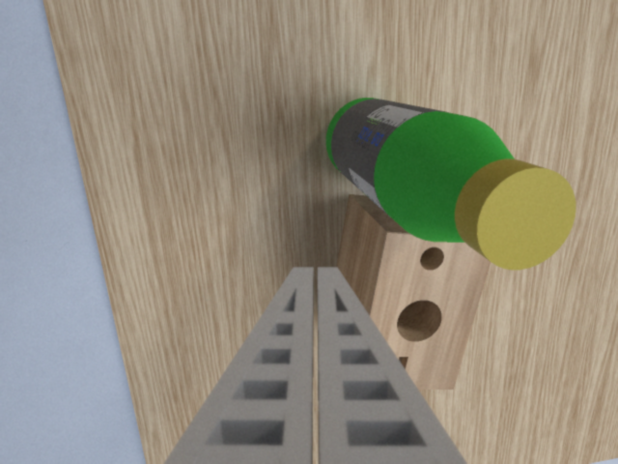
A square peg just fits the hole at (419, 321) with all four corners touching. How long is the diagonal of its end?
around 25 mm
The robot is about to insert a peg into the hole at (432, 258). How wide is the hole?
around 13 mm
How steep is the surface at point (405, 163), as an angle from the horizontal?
around 70°
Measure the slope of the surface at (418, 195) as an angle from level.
around 70°
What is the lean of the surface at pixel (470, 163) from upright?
around 20°
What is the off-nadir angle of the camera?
around 22°
